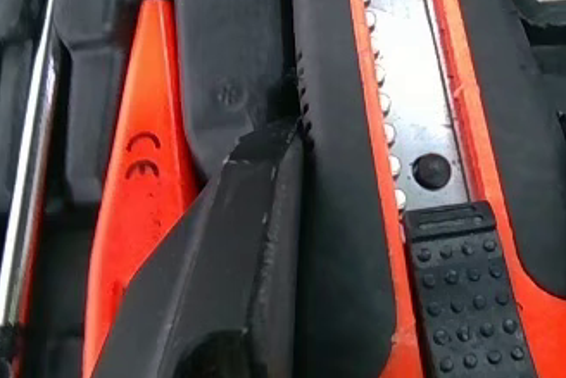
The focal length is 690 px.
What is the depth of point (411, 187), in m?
0.102
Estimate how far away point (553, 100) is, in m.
0.105
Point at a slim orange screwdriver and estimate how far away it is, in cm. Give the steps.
Position in the image: (149, 192)
Endpoints: (113, 152), (192, 167)
Size in pixels = √((192 − 113)² + (167 − 152)²) = 80 px
Real size ≈ 1.3 cm
Depth = focal length × real size ÷ size in pixels = 690 × 1.3 ÷ 80 = 11.2 cm
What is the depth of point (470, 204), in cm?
9.6
